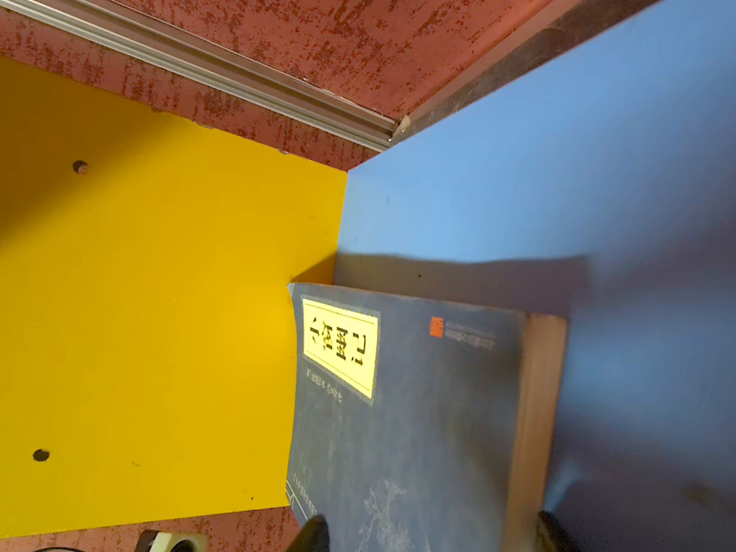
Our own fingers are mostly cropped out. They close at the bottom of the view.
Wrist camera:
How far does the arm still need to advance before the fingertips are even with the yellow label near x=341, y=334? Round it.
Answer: 4 in
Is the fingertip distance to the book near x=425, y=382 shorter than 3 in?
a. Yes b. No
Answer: a
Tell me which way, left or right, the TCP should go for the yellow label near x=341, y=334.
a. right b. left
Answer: b
